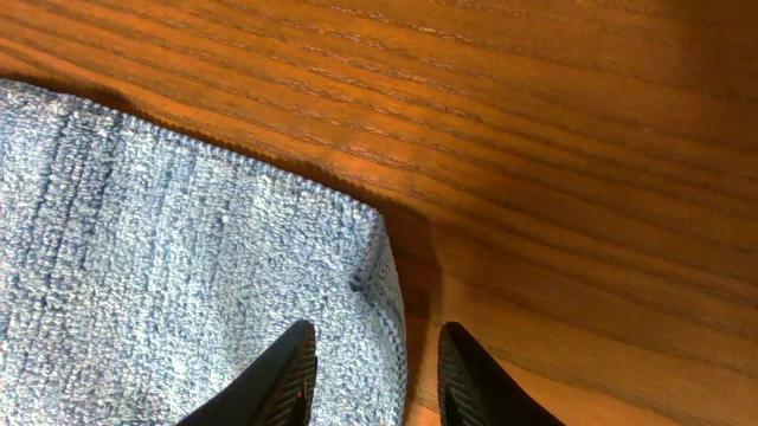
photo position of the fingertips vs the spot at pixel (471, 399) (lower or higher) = higher
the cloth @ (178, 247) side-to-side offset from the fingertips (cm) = 6.4 to the left
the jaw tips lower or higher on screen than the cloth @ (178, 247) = lower
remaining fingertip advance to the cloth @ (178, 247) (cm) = 3.6
